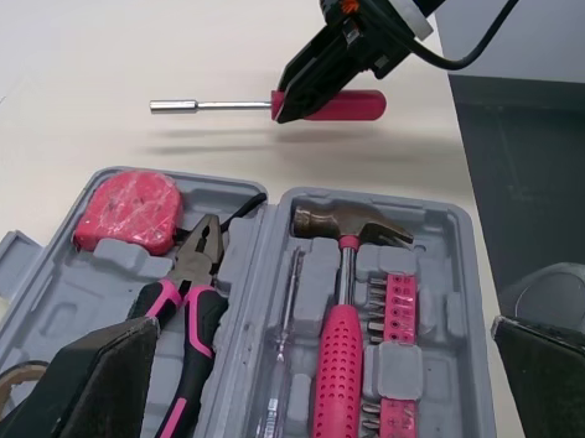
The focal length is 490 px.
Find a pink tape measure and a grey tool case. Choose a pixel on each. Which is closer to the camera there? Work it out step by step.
Pink tape measure: at (127, 212), depth ≈ 29.6 cm
Grey tool case: at (456, 360), depth ≈ 25.5 cm
Compare the depths: 25.5 < 29.6
Answer: grey tool case
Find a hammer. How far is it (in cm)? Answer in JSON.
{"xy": [336, 397], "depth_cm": 22.5}
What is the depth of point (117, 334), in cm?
8.4
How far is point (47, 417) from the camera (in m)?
0.061
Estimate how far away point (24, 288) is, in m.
0.259
